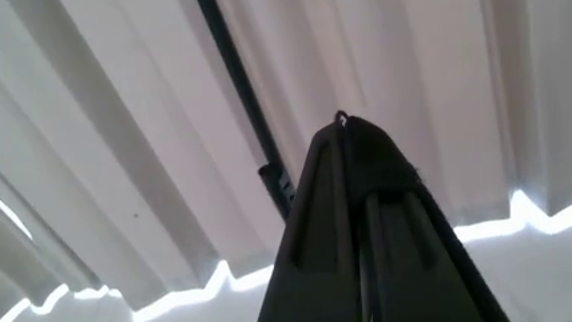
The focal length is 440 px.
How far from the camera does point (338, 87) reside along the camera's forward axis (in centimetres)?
110.3

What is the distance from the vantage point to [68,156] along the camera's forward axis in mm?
1251

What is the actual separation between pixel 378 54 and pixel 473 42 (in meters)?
0.224

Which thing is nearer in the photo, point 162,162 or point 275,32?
point 275,32

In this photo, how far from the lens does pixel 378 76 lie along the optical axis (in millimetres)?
1067

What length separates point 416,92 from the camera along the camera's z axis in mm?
1090

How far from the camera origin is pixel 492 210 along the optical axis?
1.281m

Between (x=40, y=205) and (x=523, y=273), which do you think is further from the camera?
(x=40, y=205)

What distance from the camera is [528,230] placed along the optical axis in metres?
1.218

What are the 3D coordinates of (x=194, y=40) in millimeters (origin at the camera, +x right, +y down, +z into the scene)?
(-222, -291, 1049)

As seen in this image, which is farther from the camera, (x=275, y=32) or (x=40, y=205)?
(x=40, y=205)

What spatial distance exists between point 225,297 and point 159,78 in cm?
73.0

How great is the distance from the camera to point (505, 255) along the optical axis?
119.1 centimetres

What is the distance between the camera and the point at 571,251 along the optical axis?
112.9 centimetres

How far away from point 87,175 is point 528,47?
123.8 centimetres

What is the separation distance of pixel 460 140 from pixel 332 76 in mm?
405

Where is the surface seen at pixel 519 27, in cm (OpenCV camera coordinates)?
(54.4, -31.2, 97.5)

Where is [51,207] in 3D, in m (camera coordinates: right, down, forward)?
(-0.732, 0.146, 1.383)

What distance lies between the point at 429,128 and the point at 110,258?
1119mm

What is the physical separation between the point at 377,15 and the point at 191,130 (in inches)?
22.64

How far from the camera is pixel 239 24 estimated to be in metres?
1.017
